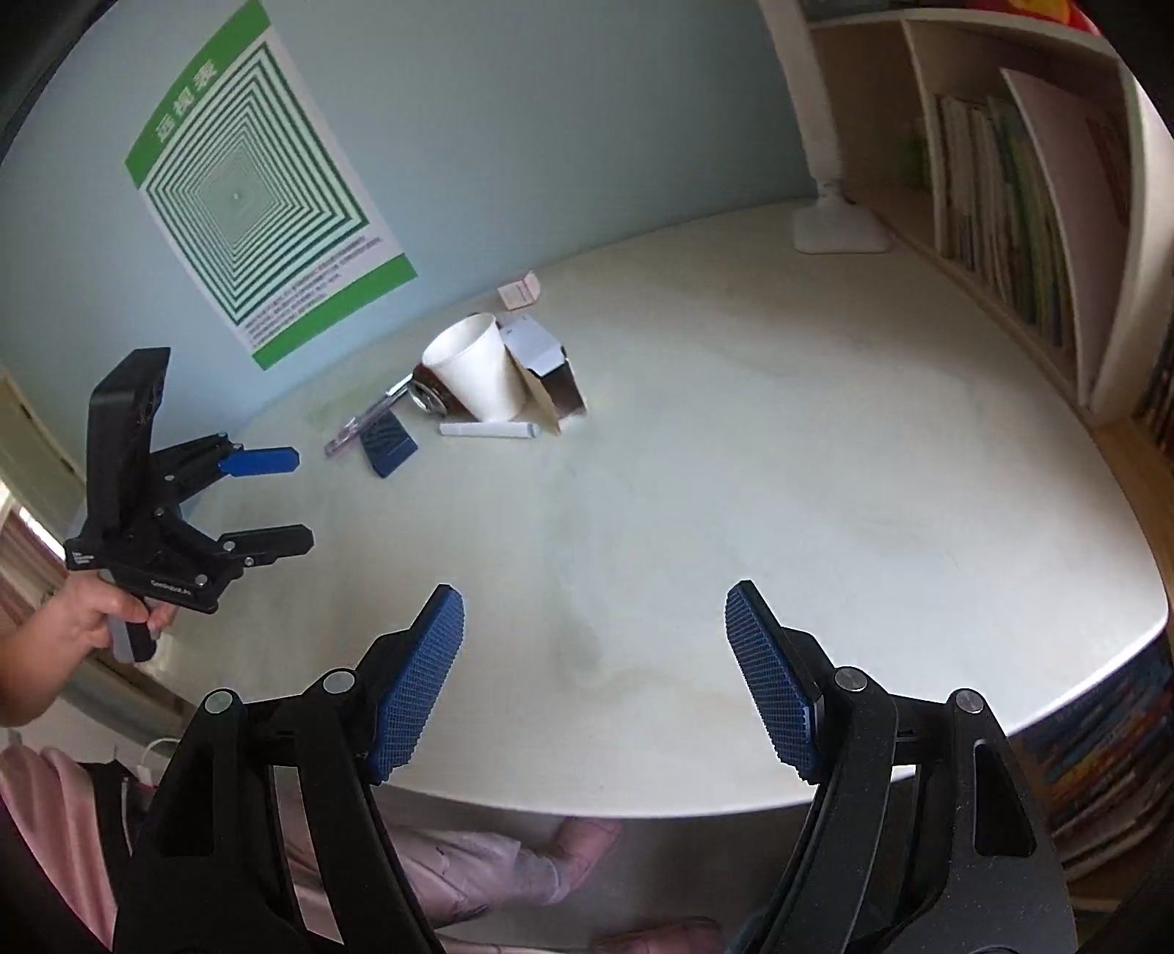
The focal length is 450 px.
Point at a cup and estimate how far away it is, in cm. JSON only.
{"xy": [467, 356], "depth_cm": 34.0}
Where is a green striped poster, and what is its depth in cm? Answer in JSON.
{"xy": [291, 266], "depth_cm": 62.1}
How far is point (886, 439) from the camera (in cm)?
24.1
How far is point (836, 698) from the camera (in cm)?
6.9
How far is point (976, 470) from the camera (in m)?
0.20
